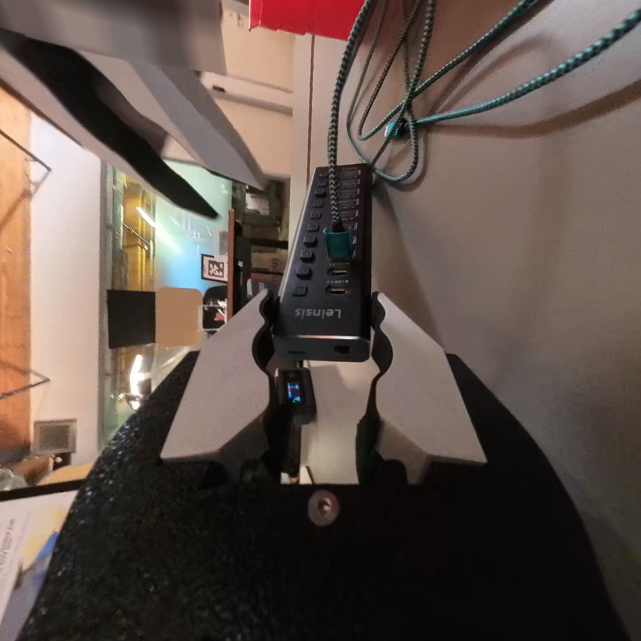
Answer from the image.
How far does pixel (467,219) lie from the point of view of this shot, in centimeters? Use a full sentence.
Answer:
The z-distance from the camera to pixel (467,219) is 13.3 centimeters.
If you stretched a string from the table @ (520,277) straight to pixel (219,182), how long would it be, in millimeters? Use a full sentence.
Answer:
The vector from the table @ (520,277) to pixel (219,182) has a length of 4305 millimeters.
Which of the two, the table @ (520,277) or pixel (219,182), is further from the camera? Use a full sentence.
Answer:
Of the two, the table @ (520,277) and pixel (219,182), the farther is pixel (219,182).
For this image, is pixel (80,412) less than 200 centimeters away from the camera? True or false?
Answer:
False.
